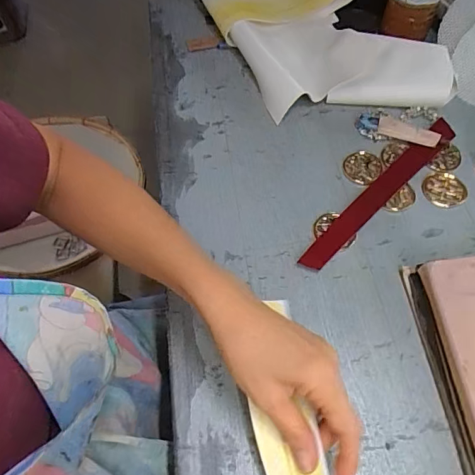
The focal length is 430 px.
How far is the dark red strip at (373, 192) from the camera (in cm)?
47.6
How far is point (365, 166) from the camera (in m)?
0.491
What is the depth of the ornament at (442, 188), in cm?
47.4
